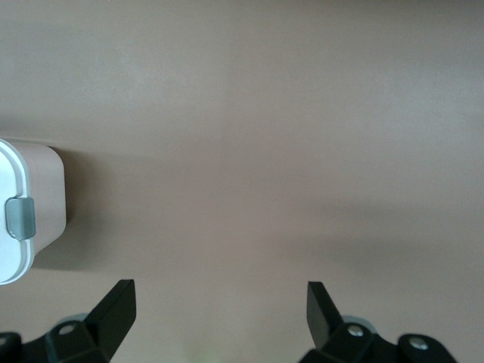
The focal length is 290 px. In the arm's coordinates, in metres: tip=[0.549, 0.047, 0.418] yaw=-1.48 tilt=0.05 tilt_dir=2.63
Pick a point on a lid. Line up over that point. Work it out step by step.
Lid: at (17, 213)
Where the gripper would land: (242, 179)
Error right in the picture ≈ -0.331 m
Error up in the picture ≈ -0.023 m
Picture right, in the arm's axes = (cos(yaw), sin(yaw)) = (cos(-1.48), sin(-1.48)) = (0.091, -0.996)
Picture up, in the arm's axes = (-sin(yaw), cos(yaw)) = (0.996, 0.091)
Move = error right × picture right + error up × picture up = -0.331 × (0.091, -0.996) + (-0.023) × (0.996, 0.091) = (-0.053, 0.328) m
Goal = tip + move = (0.549, 0.047) + (-0.053, 0.328) = (0.496, 0.375) m
Distance to move = √((-0.053)² + 0.328²) = 0.332 m
Already lined up (within 0.02 m)? 0.332 ≥ 0.02, so no
